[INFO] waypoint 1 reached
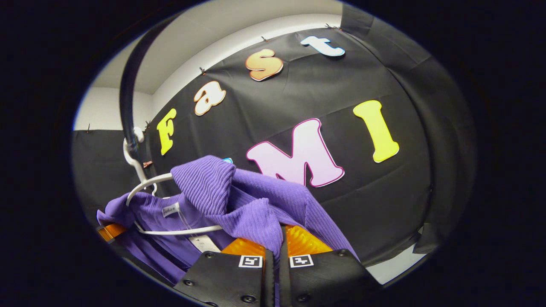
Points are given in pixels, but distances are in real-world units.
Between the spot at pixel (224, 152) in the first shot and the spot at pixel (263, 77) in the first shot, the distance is 47.1 cm.
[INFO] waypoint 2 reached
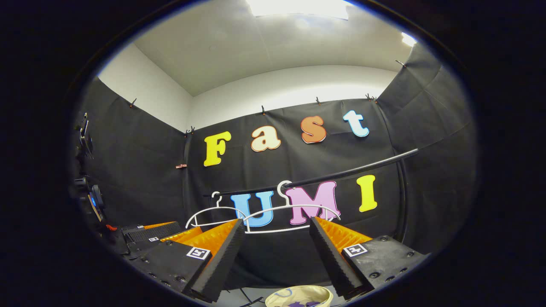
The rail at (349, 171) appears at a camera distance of 31.1 cm.
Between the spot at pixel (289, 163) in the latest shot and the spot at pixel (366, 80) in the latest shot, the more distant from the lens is the spot at pixel (366, 80) in the latest shot.
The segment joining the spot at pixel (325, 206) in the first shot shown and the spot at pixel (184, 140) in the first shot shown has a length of 83.7 cm.
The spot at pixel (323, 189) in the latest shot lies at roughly 83.3 cm from the camera.
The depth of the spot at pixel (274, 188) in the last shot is 43.6 cm.
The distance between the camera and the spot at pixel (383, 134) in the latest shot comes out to 90.7 cm.
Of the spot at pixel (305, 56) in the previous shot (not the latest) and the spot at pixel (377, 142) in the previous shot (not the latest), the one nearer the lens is the spot at pixel (377, 142) in the previous shot (not the latest).
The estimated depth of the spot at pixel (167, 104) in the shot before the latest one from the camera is 76.9 cm.
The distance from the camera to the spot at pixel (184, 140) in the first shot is 68.7 cm.
